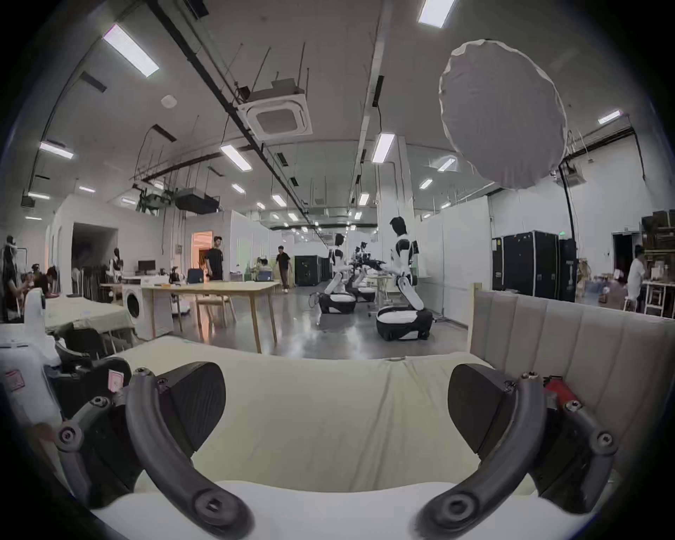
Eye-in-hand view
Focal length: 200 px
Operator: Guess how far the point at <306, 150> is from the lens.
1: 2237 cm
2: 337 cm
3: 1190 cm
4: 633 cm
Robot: 4
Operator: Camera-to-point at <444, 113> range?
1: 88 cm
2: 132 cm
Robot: 1
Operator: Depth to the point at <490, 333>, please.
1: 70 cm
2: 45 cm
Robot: 1
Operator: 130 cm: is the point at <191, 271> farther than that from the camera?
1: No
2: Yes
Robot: 2
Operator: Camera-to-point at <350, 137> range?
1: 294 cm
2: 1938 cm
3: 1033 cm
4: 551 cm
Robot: 4
